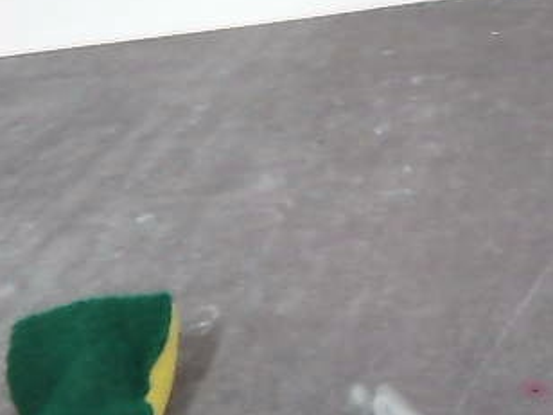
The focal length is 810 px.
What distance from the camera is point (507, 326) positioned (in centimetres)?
32.9

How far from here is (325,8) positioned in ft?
2.605

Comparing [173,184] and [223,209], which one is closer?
[223,209]

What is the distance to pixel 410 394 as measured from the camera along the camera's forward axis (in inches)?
12.14

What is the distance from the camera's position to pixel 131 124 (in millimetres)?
640

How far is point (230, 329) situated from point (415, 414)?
0.354 ft

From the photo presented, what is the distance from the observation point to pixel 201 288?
16.21 inches

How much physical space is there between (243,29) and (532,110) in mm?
381

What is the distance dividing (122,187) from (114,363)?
23.7 cm

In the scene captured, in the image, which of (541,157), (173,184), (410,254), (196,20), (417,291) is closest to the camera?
(417,291)

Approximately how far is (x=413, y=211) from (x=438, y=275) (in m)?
0.065

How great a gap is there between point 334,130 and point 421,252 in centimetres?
17.5

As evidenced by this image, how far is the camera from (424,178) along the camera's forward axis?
1.511ft

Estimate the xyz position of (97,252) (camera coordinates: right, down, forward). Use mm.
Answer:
(-99, 26, 470)

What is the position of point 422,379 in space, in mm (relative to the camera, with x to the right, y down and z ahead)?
(58, 68, 314)

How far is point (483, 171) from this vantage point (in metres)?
0.451

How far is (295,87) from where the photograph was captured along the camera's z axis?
637mm

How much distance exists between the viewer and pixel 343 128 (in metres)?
0.549

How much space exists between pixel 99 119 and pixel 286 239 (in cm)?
28.7

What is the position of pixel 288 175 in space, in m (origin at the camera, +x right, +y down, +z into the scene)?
(0.007, -0.020, 0.503)

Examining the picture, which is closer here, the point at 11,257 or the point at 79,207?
the point at 11,257

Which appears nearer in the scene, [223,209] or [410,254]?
[410,254]

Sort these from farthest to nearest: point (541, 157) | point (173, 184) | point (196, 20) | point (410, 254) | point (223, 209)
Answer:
point (196, 20), point (173, 184), point (223, 209), point (541, 157), point (410, 254)
